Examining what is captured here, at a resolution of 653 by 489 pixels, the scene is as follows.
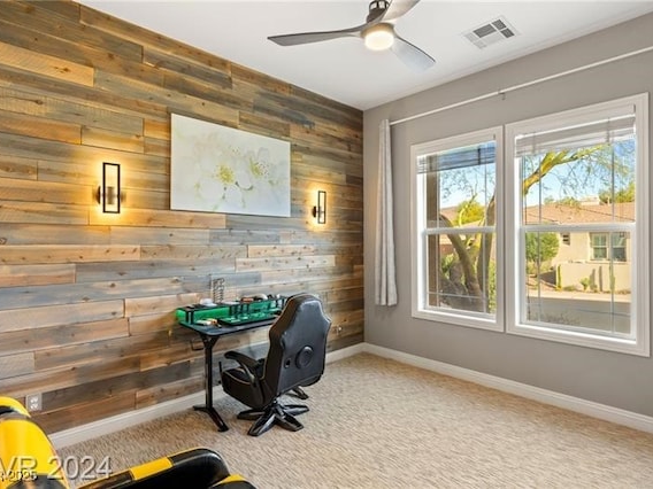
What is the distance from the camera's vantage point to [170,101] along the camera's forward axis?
3249 mm

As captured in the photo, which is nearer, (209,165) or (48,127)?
(48,127)

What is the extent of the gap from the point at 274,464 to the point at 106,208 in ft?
7.03

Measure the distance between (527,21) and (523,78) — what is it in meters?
0.60

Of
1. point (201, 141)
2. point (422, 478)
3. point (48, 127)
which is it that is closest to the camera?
point (422, 478)

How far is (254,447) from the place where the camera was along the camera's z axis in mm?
2660

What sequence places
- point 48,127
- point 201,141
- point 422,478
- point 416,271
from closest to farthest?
point 422,478, point 48,127, point 201,141, point 416,271

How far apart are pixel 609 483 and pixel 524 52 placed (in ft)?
10.8

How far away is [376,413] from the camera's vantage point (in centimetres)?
313

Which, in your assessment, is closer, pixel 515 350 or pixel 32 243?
pixel 32 243

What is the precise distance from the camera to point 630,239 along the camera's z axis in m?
2.92

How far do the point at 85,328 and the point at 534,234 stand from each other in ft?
12.3

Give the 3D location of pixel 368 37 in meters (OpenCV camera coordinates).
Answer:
(0.27, -1.35, 2.49)

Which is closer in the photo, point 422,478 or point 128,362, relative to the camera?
point 422,478

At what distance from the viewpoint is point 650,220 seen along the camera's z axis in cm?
274

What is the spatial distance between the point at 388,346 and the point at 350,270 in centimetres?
103

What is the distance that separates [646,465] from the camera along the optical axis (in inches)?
91.5

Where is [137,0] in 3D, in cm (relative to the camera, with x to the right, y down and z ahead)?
(-132, -171, 275)

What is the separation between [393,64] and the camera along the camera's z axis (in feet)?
12.0

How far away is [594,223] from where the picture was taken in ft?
10.2

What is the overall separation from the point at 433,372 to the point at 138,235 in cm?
315

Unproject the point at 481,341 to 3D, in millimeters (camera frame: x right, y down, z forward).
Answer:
(1534, 963, 3758)

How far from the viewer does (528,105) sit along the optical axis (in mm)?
3396
